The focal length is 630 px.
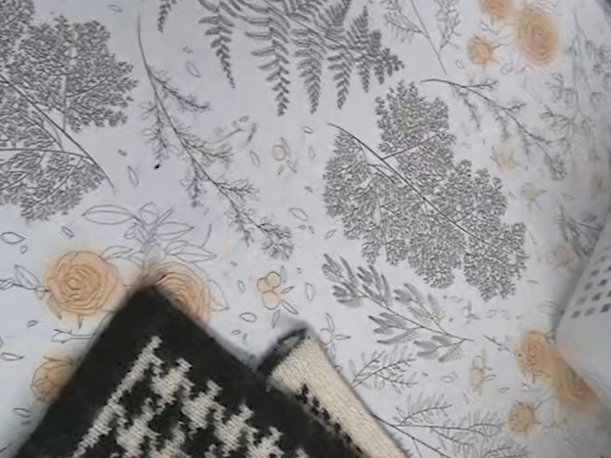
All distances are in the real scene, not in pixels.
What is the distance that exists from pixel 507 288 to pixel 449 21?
164 mm

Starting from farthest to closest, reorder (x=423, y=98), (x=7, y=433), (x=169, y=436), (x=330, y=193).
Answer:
(x=423, y=98)
(x=330, y=193)
(x=169, y=436)
(x=7, y=433)

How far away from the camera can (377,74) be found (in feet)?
1.207

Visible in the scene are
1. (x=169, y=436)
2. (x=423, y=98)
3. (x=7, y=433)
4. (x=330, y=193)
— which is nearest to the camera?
(x=7, y=433)

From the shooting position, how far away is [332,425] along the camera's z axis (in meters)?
0.335

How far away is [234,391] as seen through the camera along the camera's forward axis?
0.310 m

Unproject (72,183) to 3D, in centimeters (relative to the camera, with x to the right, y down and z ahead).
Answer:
(-10.4, -1.9, 28.7)

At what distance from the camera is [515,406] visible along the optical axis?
39.3 centimetres

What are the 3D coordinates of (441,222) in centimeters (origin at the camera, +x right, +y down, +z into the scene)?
(8.3, -0.4, 38.0)

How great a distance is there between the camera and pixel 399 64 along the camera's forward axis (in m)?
0.376

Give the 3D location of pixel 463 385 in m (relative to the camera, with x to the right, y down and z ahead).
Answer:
(0.095, 0.087, 0.376)

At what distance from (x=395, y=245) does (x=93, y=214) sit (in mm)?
166

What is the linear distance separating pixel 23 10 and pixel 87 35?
0.091 feet

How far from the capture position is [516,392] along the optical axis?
0.395m

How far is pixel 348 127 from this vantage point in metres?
0.356

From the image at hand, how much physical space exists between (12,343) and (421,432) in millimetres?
219

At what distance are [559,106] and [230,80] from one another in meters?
0.243

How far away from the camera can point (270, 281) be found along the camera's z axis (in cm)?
32.6

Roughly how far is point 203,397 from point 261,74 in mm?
157

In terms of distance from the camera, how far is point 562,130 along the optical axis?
43.5 cm

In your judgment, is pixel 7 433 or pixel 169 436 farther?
pixel 169 436

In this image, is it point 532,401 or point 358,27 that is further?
point 532,401

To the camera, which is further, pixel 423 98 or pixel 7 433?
pixel 423 98
